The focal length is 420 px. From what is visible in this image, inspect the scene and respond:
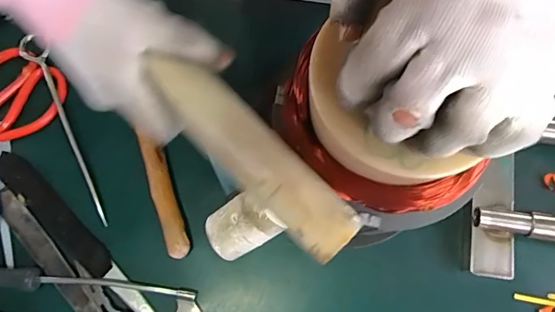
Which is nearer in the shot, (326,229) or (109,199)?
(326,229)

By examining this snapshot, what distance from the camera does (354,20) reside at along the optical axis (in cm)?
18.8

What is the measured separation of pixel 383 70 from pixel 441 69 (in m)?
0.022

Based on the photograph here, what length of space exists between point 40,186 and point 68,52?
215mm

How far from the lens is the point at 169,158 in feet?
1.415

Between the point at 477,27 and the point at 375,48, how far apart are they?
3.9cm

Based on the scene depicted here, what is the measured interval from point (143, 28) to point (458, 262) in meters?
0.342

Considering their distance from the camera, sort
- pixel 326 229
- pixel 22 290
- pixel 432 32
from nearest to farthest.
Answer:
1. pixel 432 32
2. pixel 326 229
3. pixel 22 290

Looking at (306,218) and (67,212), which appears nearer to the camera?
(306,218)

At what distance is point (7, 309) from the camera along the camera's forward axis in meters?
0.400

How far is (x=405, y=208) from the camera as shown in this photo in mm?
254

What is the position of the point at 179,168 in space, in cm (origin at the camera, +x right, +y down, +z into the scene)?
(-9.9, 1.3, 43.2)

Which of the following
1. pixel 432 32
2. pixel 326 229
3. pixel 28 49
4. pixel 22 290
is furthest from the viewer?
pixel 28 49

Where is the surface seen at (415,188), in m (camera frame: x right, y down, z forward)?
(0.085, 0.019, 0.254)

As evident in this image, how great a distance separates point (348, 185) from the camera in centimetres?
26.3

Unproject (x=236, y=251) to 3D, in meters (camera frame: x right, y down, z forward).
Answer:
(-0.036, 0.085, 0.379)

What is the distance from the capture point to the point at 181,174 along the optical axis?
43.1cm

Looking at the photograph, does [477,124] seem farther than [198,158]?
No

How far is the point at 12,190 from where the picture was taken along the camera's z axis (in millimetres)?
422

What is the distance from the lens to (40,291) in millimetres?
401

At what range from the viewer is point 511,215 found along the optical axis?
368 mm

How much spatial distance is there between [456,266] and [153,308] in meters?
0.288

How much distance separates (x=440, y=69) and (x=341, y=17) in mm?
54
